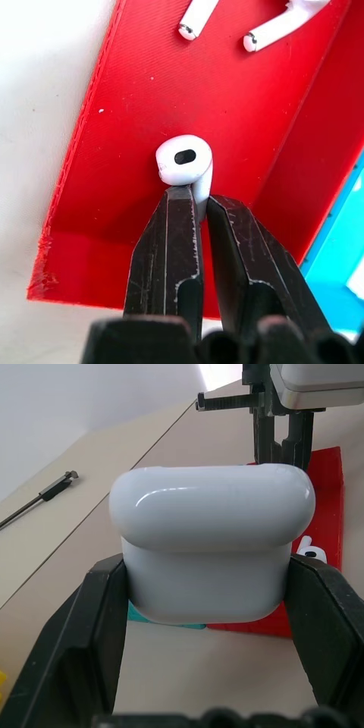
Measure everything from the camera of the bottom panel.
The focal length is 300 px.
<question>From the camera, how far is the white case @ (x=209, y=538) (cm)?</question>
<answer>Approximately 7.5 centimeters.</answer>
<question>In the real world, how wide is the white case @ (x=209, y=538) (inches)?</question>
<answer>Best guess: 1.9 inches.</answer>
